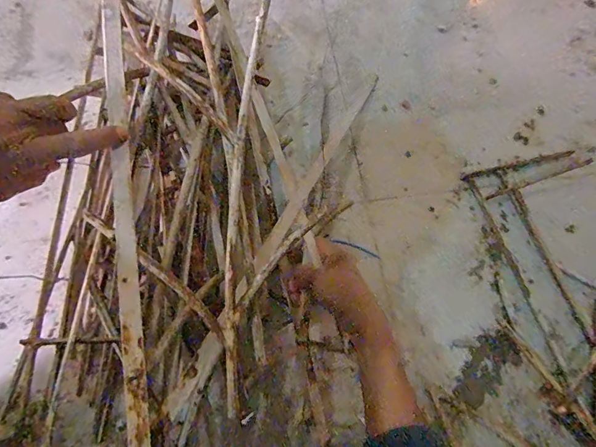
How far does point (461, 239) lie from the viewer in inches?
22.60

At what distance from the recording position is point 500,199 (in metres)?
0.596

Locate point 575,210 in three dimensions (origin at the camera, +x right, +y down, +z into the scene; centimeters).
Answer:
(44.4, -2.0, 60.1)

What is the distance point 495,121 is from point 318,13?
0.391 metres

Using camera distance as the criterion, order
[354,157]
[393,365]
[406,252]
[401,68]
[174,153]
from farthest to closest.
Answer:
[401,68] → [354,157] → [406,252] → [393,365] → [174,153]

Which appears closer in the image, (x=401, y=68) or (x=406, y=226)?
(x=406, y=226)

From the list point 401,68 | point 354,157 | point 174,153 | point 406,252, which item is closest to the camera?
point 174,153

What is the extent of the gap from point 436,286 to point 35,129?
1.671ft

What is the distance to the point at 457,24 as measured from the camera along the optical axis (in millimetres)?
743

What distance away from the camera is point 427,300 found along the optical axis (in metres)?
0.535

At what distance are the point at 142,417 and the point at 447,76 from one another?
0.702 meters

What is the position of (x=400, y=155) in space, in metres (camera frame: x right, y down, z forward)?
(0.172, -0.114, 0.632)

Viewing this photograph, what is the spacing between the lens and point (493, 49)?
0.722 m

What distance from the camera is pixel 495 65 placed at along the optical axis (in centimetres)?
70.4

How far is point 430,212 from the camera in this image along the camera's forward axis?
596 mm

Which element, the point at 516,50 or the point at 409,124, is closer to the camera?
the point at 409,124

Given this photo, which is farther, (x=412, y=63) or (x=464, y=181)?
(x=412, y=63)

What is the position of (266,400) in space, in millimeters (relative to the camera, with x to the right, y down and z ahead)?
(-41, 231, 491)

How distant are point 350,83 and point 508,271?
1.331 ft

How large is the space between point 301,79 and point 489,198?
1.221ft

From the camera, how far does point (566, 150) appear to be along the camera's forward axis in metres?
0.636

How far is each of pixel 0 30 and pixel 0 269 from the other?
47.3cm

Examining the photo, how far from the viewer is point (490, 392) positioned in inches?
19.57
